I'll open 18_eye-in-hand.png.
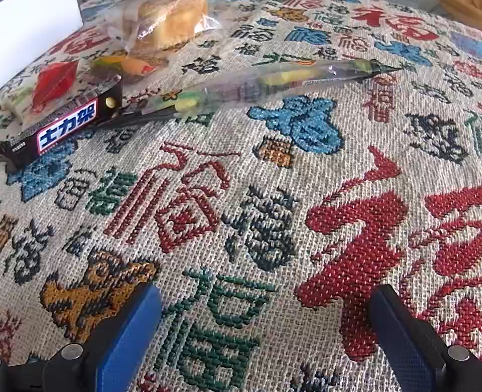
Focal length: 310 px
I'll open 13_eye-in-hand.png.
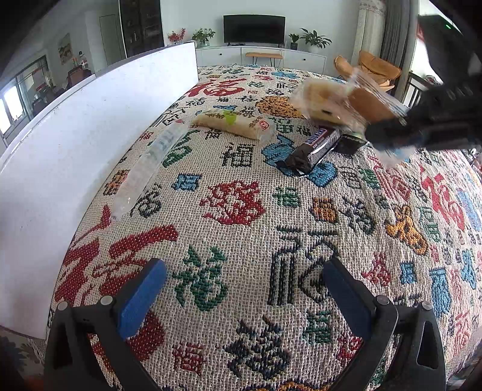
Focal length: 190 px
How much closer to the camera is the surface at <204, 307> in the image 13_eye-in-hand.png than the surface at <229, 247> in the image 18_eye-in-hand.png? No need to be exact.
35 mm.
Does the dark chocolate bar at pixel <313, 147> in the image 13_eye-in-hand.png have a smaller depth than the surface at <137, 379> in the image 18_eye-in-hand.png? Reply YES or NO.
NO.
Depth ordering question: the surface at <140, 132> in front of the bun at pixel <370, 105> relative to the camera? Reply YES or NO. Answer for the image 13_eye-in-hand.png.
NO.
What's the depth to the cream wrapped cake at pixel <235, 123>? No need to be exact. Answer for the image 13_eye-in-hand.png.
184 mm.
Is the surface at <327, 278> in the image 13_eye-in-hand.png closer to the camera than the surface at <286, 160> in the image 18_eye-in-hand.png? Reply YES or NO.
YES.
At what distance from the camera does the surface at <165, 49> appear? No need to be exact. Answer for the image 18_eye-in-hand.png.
259 mm.
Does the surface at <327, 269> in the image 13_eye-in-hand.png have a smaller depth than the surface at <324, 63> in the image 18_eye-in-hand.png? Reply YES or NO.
YES.
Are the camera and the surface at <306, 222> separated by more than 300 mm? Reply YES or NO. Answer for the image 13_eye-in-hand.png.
NO.
